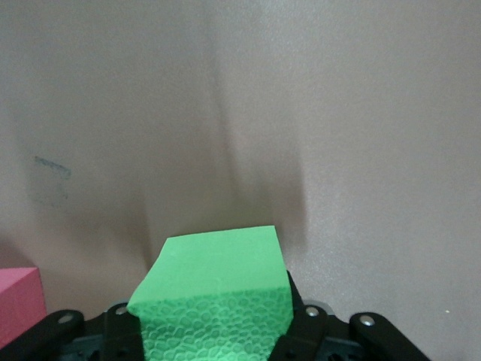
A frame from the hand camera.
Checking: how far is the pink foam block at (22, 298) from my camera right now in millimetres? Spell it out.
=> one hundred fifty-four millimetres
